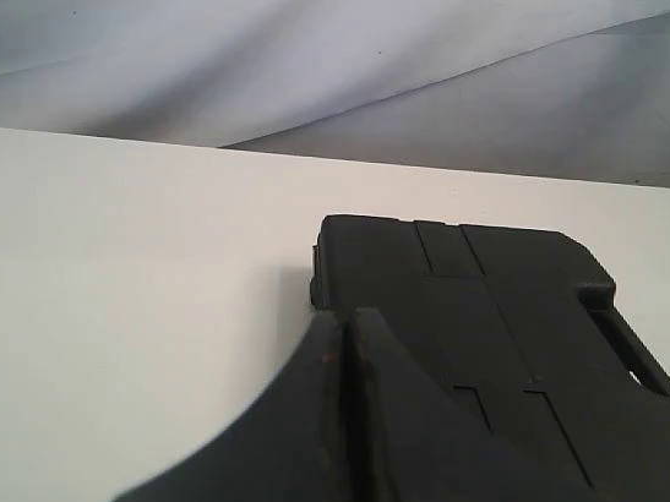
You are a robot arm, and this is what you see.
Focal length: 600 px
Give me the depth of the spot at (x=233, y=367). 39.4cm
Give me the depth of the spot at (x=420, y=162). 101.3cm
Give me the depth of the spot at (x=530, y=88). 96.3cm
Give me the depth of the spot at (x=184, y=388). 37.4cm
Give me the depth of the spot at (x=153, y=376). 38.0cm
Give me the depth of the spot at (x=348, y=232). 41.8cm
